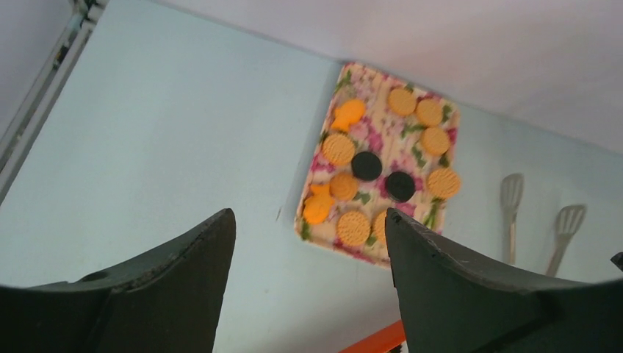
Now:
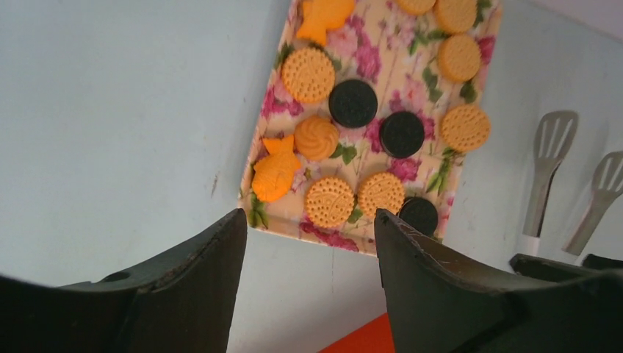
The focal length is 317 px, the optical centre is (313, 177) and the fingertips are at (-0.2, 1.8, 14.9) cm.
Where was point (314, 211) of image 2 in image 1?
[342, 233]
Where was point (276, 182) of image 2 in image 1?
[319, 210]
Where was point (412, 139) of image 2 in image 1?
[407, 188]
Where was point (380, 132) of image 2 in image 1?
[386, 184]
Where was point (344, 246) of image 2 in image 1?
[364, 259]
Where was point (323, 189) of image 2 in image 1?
[348, 218]
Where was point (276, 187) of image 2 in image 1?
[319, 212]
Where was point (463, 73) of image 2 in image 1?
[439, 150]
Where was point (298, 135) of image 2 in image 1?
[332, 183]
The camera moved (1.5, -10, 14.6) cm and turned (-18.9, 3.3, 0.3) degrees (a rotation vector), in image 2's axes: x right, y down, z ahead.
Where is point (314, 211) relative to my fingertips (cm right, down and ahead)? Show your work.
Same point in image 1: (342, 233)
Lens distortion: small
Corrected for the turn = (342, 233) rotated by (18.9, -3.3, -0.3) degrees = (323, 127)
Disparity in y = 127 − 211 = -84 px
Pixels from centre = 127 − 177 = -50 px
Depth = (focal length × move down − pixels from centre × move ahead) / disparity = (317 × (-10) − (-50) × 14.6) / (-84) = (-3170 − (-730)) / (-84) = -2440 / (-84) = 29.0 cm
Right of the camera = (x − centre x) × depth / focal length = (314 − 313) × 29.0 / 317 = 0.1 cm
Down from the camera = (y − centre y) × depth / focal length = (211 − 177) × 29.0 / 317 = 3.1 cm
Offset = (right, down, depth) − fingertips = (0.1, 3.1, 29.0) − (-0.2, 1.8, 14.9) = (0.3, 1.3, 14.1) cm
Would closing now pinch that exact spot? no
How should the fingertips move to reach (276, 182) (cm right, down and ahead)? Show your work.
Same point in image 1: (319, 210)
Lens distortion: small
Corrected for the turn = (319, 210) rotated by (18.9, -3.3, -0.3) degrees = (300, 104)
Disparity in y = 104 − 182 = -78 px
Pixels from centre = 104 − 177 = -73 px
Depth = (focal length × move down − pixels from centre × move ahead) / disparity = (317 × (-10) − (-73) × 14.6) / (-78) = (-3170 − (-1065.8)) / (-78) = -2104.2 / (-78) = 27.0 cm
Right of the camera = (x − centre x) × depth / focal length = (276 − 313) × 27.0 / 317 = -3.2 cm
Down from the camera = (y − centre y) × depth / focal length = (182 − 177) × 27.0 / 317 = 0.4 cm
Offset = (right, down, depth) − fingertips = (-3.2, 0.4, 27.0) − (-0.2, 1.8, 14.9) = (-3.0, -1.4, 12.1) cm
Would closing now pinch that exact spot? no
